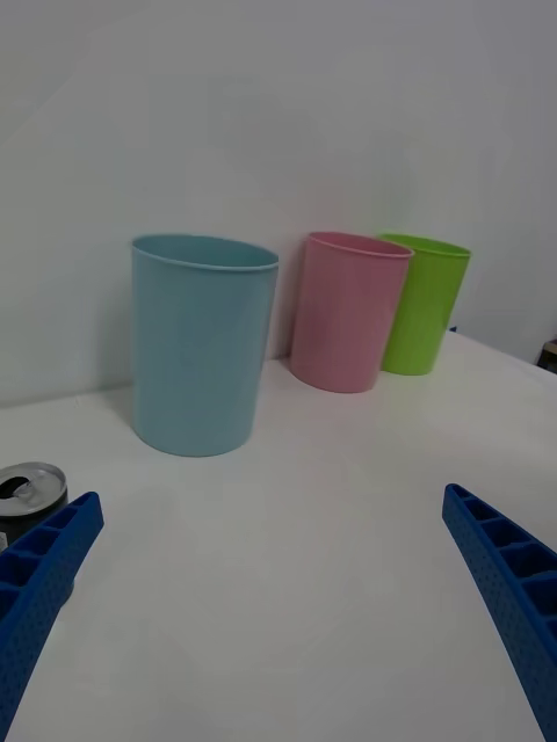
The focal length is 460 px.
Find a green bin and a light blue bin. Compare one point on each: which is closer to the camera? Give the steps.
Green bin: pixel (429, 292), depth: about 74.7 cm
Light blue bin: pixel (200, 326), depth: about 44.7 cm
Comparison: 44.7 < 74.7
Closer: light blue bin
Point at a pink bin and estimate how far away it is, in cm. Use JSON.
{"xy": [348, 299], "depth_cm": 66.1}
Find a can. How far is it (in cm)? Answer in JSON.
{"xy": [28, 495], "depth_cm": 29.8}
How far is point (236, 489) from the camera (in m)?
0.48
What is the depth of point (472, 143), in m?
0.87
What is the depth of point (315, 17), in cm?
59.3
